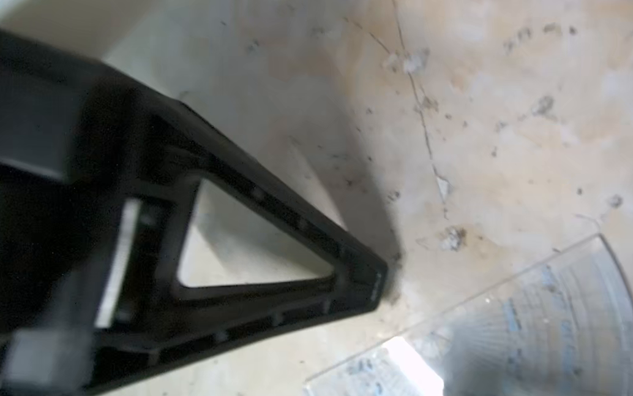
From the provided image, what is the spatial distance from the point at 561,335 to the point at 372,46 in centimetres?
10.8

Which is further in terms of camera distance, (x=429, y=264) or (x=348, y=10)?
(x=348, y=10)

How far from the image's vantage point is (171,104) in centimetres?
10.1

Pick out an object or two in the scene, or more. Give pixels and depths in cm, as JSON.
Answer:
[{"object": "protractor", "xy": [521, 381], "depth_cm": 10.2}]

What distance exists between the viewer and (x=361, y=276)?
126 millimetres

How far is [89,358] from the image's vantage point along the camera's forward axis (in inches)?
3.50

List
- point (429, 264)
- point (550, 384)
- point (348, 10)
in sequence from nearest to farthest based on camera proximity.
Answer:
point (550, 384) < point (429, 264) < point (348, 10)

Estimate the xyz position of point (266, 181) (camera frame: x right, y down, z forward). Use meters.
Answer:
(-0.012, -0.004, 0.107)

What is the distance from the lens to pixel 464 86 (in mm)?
125

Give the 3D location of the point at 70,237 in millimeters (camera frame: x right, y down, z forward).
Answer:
(-49, 7, 90)

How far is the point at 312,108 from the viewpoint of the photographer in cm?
16.4

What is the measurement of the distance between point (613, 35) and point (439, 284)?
0.079 metres

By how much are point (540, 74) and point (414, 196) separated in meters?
0.049

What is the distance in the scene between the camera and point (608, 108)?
99 millimetres

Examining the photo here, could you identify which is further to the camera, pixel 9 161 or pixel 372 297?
pixel 372 297

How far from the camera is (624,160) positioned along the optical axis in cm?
9.5

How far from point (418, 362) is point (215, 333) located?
5.9 cm

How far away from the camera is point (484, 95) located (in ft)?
0.396
